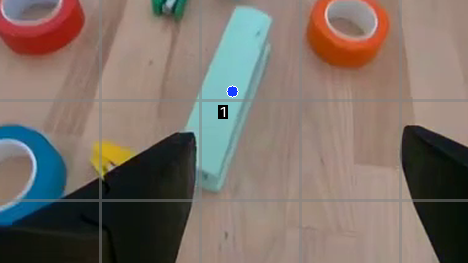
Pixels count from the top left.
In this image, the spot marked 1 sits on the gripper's left.
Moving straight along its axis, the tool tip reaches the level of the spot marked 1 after 13 cm.
